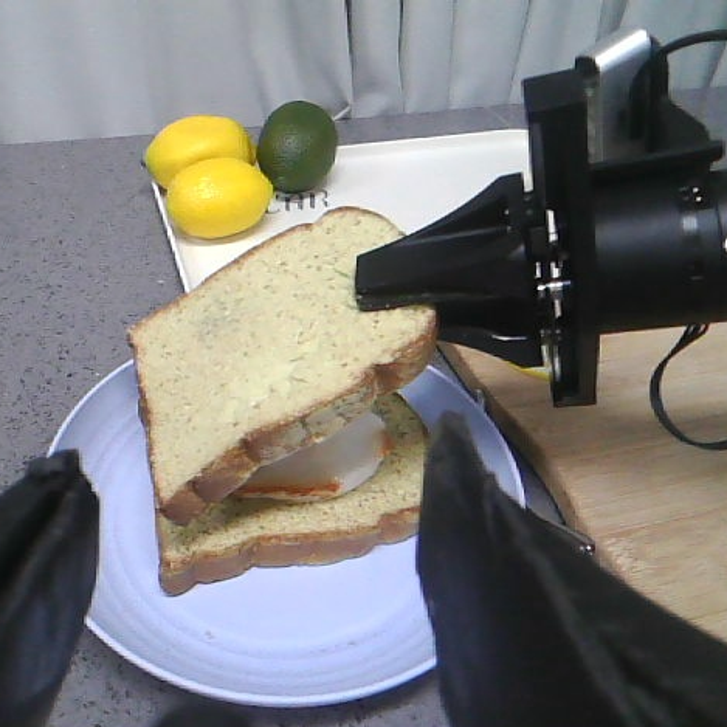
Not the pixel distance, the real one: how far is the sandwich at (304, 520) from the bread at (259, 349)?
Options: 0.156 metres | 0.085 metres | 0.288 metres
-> 0.085 metres
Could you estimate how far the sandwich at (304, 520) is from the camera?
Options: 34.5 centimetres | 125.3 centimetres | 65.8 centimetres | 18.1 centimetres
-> 34.5 centimetres
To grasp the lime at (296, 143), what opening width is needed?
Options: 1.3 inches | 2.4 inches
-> 2.4 inches
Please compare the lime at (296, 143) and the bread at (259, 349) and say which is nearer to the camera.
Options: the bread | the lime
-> the bread
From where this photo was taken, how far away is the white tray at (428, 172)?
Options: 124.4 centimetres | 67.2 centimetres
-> 67.2 centimetres
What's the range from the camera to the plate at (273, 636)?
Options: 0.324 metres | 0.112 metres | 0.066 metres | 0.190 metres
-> 0.324 metres
